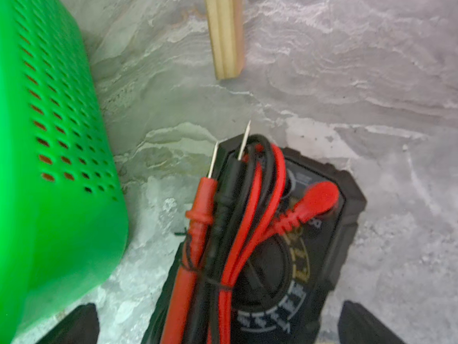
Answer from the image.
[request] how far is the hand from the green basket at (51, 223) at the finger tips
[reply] 2.8 in from the fingertips.
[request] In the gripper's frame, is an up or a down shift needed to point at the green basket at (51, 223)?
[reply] It's up.
